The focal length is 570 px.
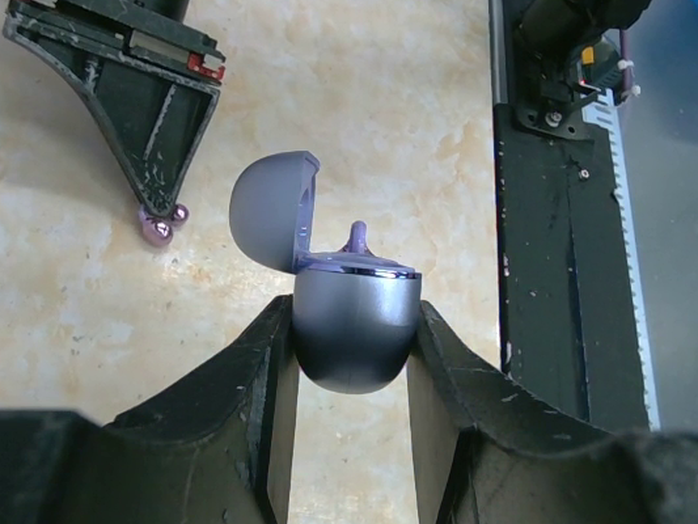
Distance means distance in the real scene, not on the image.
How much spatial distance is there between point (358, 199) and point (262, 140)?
0.249ft

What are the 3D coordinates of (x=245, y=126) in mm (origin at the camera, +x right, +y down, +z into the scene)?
(-70, -91, 378)

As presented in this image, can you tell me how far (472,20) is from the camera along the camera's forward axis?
49.2 cm

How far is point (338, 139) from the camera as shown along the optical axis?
401mm

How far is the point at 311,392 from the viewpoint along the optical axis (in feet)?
1.11

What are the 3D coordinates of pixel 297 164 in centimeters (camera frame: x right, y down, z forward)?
(-1.1, -2.1, 11.9)

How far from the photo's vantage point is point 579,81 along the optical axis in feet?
1.62

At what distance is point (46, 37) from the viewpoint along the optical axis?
0.827 feet

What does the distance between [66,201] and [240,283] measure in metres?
0.11

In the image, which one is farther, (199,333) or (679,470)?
(199,333)

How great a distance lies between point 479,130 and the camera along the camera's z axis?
0.45 meters

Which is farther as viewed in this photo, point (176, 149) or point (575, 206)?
point (575, 206)

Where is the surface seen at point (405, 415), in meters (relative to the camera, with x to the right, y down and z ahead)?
(0.035, 0.095, 0.353)

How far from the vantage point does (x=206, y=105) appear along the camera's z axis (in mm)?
300

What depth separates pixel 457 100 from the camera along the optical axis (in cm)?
45.4

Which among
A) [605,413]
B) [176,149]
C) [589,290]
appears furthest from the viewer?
[589,290]

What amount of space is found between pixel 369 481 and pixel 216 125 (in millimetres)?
242

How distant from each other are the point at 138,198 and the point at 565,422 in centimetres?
28.9

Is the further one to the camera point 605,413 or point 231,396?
point 605,413

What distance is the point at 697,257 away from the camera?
487mm

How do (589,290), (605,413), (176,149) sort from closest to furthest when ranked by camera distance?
(176,149), (605,413), (589,290)

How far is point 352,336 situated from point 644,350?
39.6 cm

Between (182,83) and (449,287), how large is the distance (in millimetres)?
218
